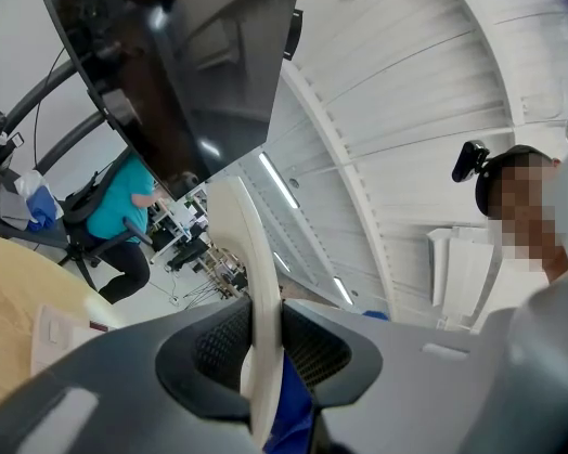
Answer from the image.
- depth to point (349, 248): 329.2 cm
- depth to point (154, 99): 30.6 cm
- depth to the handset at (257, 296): 9.6 cm
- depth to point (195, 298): 261.4 cm
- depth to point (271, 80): 58.5 cm
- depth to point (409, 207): 180.9 cm
